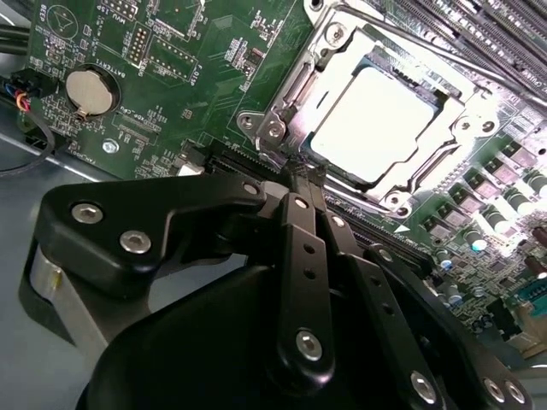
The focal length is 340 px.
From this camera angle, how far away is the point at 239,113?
0.154 metres

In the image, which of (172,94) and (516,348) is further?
(516,348)

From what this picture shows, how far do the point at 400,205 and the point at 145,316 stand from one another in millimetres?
140

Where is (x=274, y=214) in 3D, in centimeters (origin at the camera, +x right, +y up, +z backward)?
(0.1, -0.4, -11.5)

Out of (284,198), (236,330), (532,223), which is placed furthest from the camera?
(532,223)

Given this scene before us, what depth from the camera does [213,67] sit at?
0.473 ft

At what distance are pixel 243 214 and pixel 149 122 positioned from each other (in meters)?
0.083

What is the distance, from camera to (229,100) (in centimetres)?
15.2

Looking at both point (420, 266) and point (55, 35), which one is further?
point (420, 266)

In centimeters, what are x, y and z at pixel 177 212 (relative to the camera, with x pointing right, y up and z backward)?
(-2.4, -0.2, -8.7)

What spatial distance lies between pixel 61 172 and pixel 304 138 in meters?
0.118

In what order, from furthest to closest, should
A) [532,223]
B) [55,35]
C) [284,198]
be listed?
1. [532,223]
2. [55,35]
3. [284,198]

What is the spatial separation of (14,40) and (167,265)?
140 millimetres

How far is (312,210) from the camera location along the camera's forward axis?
0.388 ft

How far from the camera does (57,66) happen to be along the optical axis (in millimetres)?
147

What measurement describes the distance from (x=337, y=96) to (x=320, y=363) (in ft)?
0.361

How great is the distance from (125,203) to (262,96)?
0.293 ft

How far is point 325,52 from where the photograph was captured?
134 millimetres

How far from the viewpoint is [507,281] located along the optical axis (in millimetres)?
203

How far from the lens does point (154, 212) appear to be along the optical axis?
0.270ft

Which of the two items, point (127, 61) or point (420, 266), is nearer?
point (127, 61)

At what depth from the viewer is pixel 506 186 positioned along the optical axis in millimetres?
168

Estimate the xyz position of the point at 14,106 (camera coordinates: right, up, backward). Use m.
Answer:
(-0.131, 0.049, -0.170)
